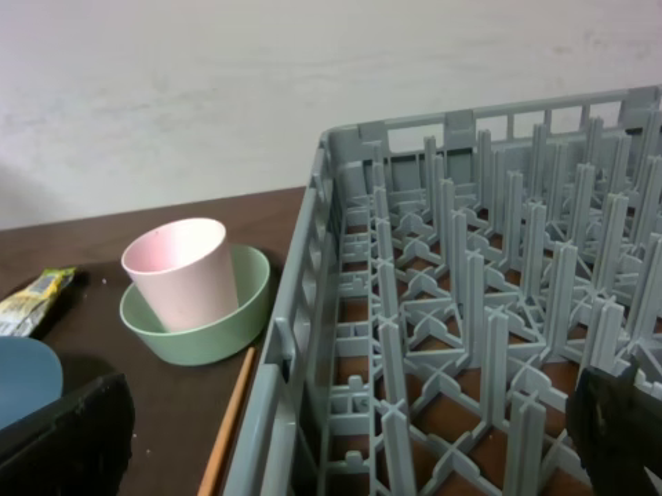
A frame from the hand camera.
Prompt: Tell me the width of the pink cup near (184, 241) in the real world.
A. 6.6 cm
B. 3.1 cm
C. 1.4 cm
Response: A

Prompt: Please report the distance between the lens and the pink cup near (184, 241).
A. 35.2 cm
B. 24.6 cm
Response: A

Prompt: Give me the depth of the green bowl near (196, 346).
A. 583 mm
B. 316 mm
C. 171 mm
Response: B

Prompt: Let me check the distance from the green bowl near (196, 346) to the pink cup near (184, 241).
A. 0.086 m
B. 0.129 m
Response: A

